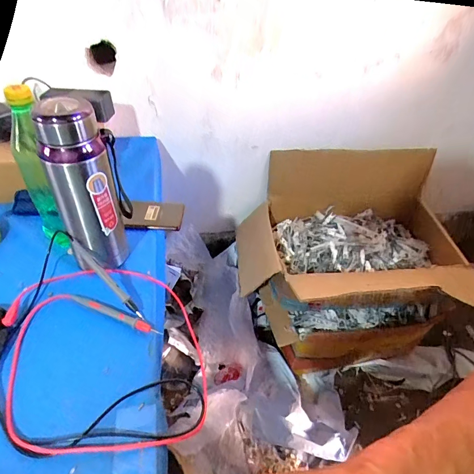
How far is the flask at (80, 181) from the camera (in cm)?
47.7
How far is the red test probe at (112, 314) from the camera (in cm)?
47.4
